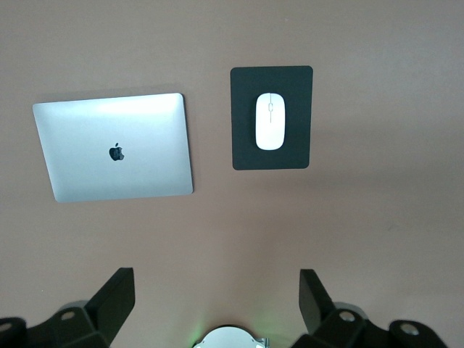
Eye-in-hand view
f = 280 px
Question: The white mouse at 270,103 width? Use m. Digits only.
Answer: 0.056

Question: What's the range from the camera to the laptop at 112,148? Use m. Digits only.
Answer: 0.585

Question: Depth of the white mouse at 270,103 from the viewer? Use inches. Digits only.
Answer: 21.6

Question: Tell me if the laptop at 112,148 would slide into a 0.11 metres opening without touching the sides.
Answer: No.

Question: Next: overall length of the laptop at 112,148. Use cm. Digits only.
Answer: 30.6

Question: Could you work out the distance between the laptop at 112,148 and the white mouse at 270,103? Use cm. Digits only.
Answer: 33.8

